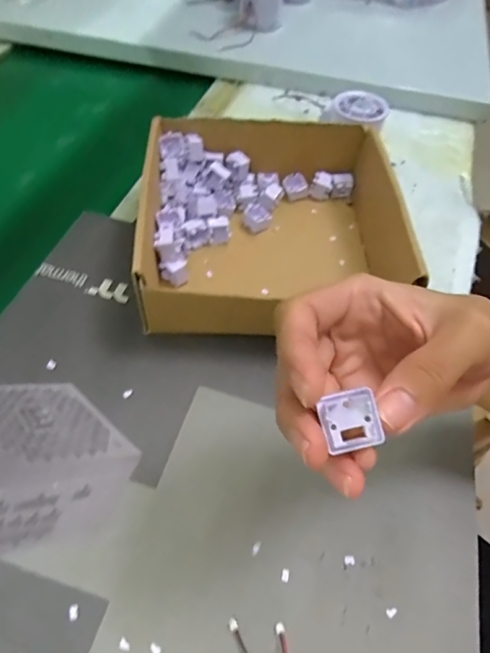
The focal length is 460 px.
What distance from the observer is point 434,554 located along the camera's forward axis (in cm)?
27.5

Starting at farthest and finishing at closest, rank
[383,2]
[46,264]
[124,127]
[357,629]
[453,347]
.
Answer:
[383,2], [124,127], [46,264], [357,629], [453,347]

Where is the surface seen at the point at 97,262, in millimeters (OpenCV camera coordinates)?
(-128, -55, 402)

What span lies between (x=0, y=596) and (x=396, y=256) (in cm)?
33.0

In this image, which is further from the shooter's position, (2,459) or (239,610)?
(2,459)

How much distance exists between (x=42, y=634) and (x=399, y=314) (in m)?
0.247

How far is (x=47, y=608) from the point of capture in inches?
9.97

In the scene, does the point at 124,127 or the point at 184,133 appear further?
the point at 124,127

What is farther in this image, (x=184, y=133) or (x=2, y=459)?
(x=184, y=133)

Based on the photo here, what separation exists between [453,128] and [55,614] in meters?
0.625

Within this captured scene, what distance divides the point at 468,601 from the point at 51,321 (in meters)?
0.337

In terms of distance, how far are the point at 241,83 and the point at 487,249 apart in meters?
0.530

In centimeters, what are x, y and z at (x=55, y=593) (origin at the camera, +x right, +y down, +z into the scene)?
(-10.5, 14.8, 25.7)

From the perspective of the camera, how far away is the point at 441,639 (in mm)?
252

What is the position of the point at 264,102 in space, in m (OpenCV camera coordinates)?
(0.026, -0.293, 0.609)

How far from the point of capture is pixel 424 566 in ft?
0.893

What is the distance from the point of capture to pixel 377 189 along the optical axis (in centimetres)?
40.9

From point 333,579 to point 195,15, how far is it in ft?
2.349

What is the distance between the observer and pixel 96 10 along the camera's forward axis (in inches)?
27.51

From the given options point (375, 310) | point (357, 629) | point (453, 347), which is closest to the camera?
point (453, 347)

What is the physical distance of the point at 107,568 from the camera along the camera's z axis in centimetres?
26.6

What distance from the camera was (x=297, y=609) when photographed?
257mm

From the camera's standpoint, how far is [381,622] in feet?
0.840
